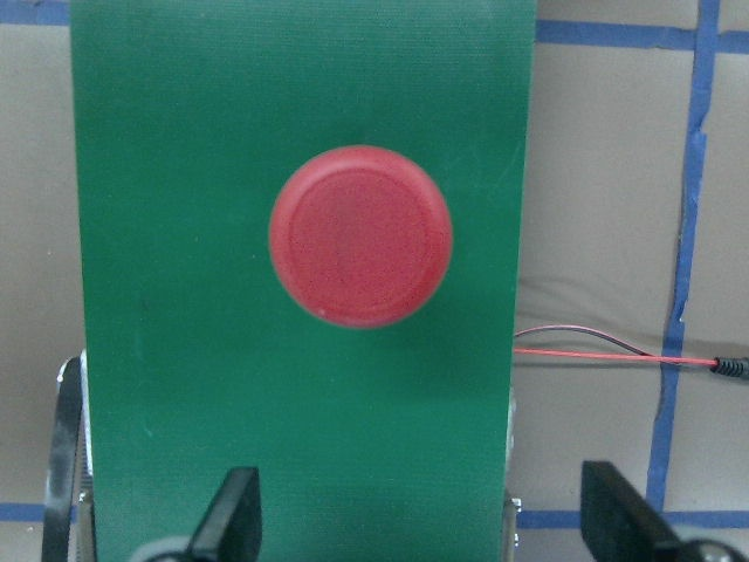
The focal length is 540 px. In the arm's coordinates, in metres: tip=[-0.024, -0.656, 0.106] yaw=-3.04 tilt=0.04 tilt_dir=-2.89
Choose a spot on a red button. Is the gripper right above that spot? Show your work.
Red button: at (363, 228)
Going straight down, the gripper lands at: (406, 432)
Error right in the image ≈ -0.014 m
Error up in the image ≈ 0.073 m
Image right, in the arm's axes = (cos(yaw), sin(yaw)) = (cos(-3.04), sin(-3.04)) = (-0.995, -0.101)
Image up, in the arm's axes = (-sin(yaw), cos(yaw)) = (0.101, -0.995)
Move = error right × image right + error up × image up = -0.014 × (-0.995, -0.101) + 0.073 × (0.101, -0.995) = (0.021, -0.071) m
Target = tip + move = (-0.024, -0.656) + (0.021, -0.071) = (-0.003, -0.727) m
Length of the move = √(0.021² + (-0.071)²) = 0.074 m
Lined up (within 0.02 m)? 0.074 ≥ 0.02, so no
